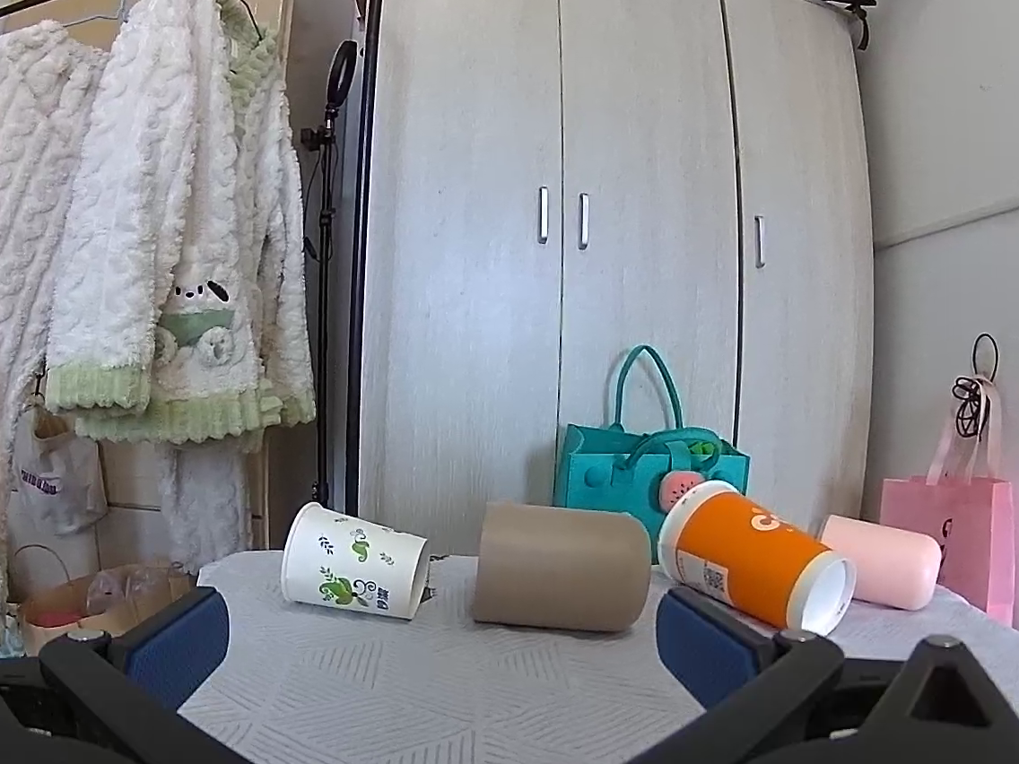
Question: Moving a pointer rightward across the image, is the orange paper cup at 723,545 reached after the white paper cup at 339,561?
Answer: Yes

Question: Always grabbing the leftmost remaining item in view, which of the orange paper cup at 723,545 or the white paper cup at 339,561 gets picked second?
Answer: The orange paper cup

